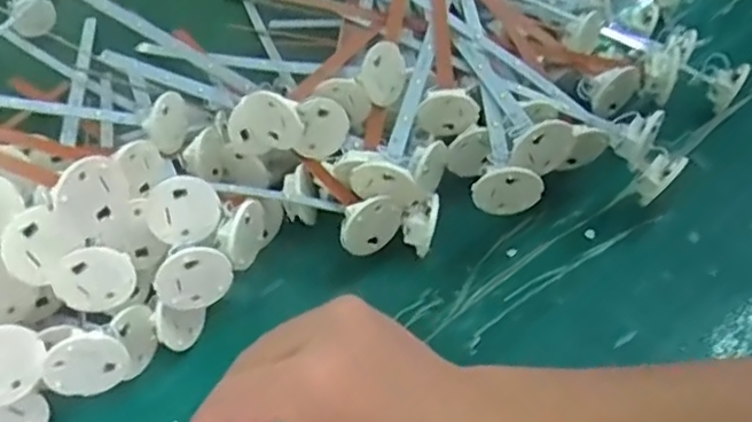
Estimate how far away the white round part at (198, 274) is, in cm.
35.1
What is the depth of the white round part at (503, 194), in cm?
38.2
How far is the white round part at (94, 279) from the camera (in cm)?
34.5
